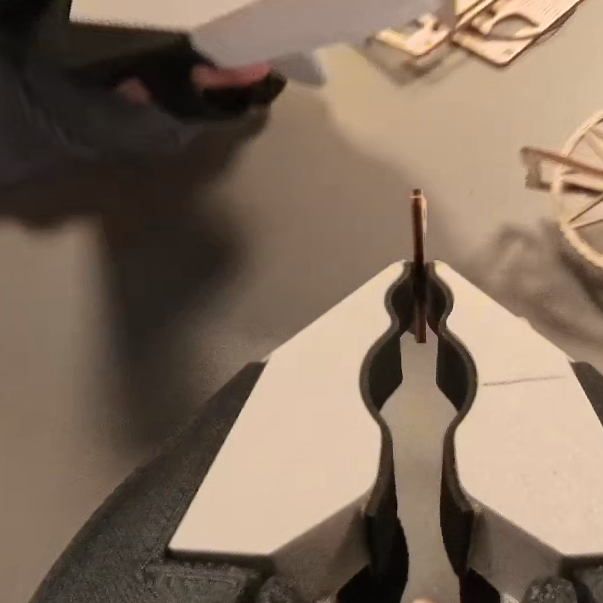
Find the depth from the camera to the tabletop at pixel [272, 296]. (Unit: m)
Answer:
0.214 m
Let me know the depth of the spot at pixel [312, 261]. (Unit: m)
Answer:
0.215 m
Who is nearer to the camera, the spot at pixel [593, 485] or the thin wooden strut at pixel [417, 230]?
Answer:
the spot at pixel [593, 485]
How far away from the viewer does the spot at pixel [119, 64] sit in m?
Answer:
0.159 m
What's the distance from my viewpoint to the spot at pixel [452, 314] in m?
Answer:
0.104 m
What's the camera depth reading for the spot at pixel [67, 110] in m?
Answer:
0.247 m
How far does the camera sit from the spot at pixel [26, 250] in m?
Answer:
0.266 m
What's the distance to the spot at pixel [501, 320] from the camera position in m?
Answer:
0.100 m
